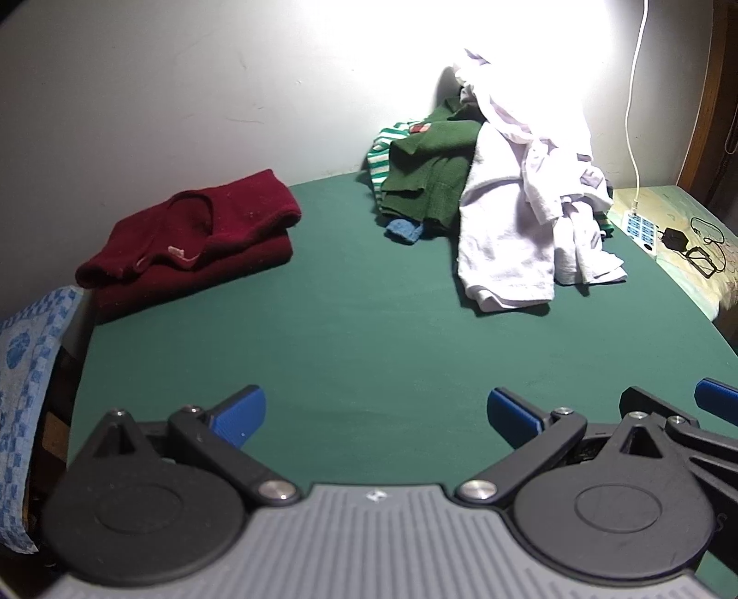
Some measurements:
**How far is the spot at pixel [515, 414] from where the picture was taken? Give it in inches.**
about 4.4 in

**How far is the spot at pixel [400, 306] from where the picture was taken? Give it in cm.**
about 34.9 cm

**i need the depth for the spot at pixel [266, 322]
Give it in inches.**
about 13.5 in

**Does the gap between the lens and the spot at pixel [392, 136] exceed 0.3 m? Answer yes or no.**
yes

